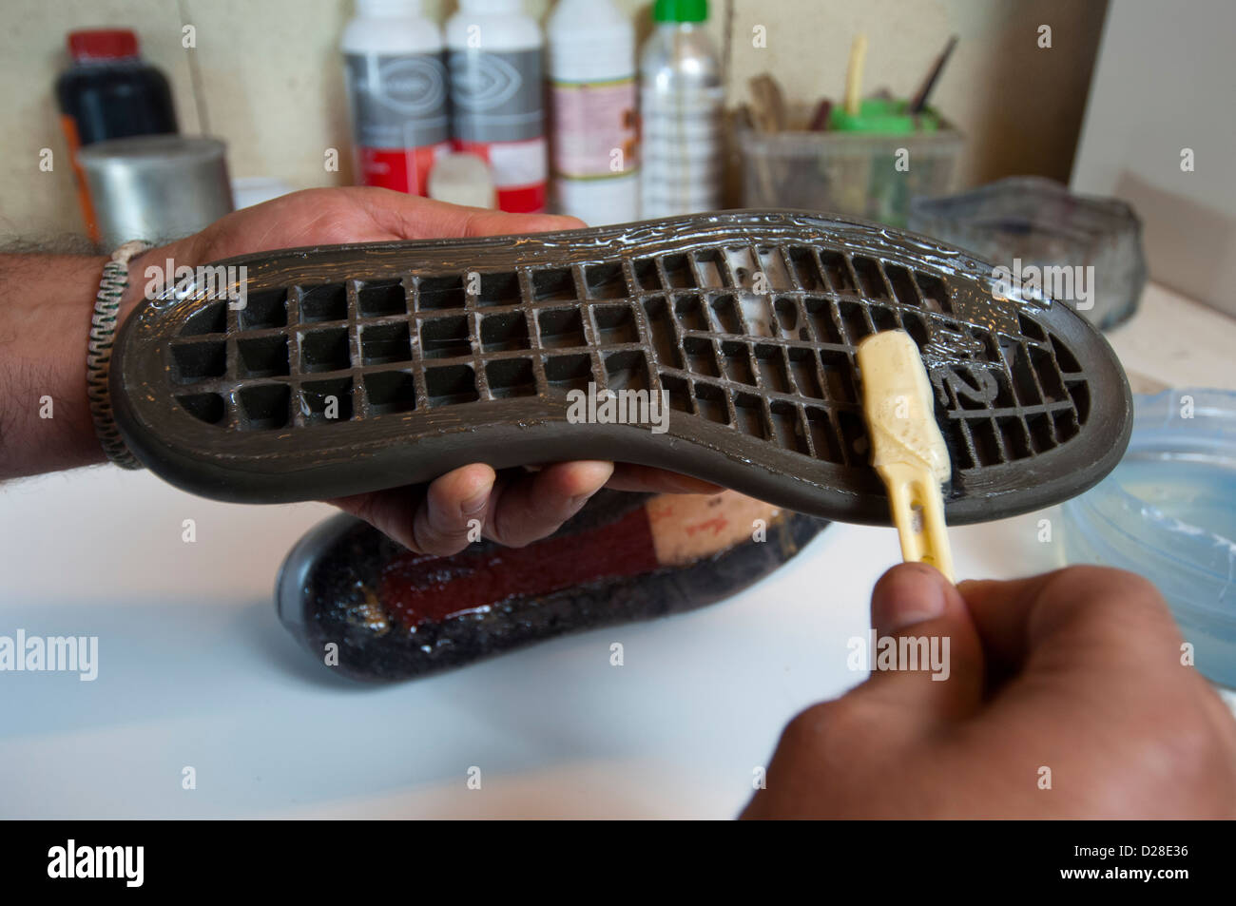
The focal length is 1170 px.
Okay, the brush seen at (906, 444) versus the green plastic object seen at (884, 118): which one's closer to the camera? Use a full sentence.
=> Comparing the brush seen at (906, 444) and the green plastic object seen at (884, 118), the smaller distance from the camera belongs to the brush.
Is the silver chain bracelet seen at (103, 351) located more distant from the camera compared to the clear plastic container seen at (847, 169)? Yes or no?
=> no
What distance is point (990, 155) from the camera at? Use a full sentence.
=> Point (990, 155) is at a depth of 725 mm.
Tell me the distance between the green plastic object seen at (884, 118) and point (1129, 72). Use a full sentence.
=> From the green plastic object seen at (884, 118) to point (1129, 72) it is 134 mm.
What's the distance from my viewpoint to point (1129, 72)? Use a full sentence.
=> The distance between the lens and point (1129, 72) is 635 mm.
